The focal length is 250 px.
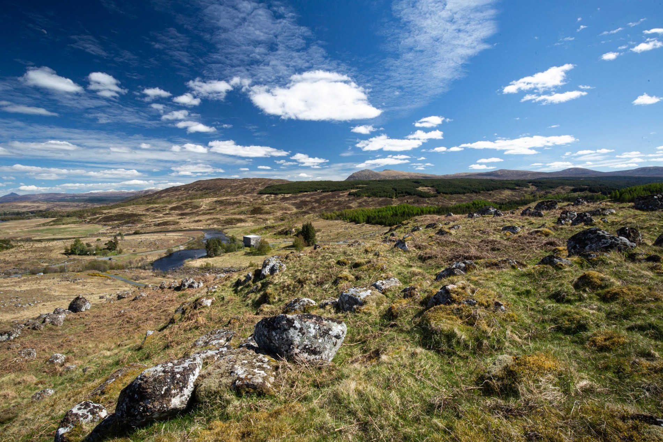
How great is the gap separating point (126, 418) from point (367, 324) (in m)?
7.23

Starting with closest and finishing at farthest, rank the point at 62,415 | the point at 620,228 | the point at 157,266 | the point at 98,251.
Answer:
the point at 62,415, the point at 620,228, the point at 157,266, the point at 98,251

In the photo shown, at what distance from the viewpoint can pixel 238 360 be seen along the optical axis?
7094 mm

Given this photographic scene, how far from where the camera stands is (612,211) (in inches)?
840

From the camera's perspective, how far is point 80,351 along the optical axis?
1634 centimetres

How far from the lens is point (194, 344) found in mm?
12438

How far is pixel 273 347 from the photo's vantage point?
25.6ft

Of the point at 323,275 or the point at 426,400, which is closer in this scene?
the point at 426,400

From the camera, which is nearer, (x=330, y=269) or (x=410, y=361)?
(x=410, y=361)

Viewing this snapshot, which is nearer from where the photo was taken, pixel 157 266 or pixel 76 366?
pixel 76 366

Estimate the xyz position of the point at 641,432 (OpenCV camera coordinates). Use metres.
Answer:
(4.68, 3.18, 3.77)

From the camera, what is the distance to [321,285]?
1625 centimetres

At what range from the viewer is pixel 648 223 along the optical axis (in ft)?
48.7

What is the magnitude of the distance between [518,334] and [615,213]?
23.5m

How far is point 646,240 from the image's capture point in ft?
40.0

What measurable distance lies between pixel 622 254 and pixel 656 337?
6.99 meters

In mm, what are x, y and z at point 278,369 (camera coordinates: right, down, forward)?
(-1468, 4139, 6988)

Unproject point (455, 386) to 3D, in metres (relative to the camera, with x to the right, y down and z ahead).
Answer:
(2.77, 3.70, 5.60)

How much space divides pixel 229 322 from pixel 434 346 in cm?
1190

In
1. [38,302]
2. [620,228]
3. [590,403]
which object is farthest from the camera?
[38,302]

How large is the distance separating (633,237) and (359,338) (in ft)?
47.0

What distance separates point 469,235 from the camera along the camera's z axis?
21062mm

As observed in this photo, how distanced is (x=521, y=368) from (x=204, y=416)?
23.3 ft
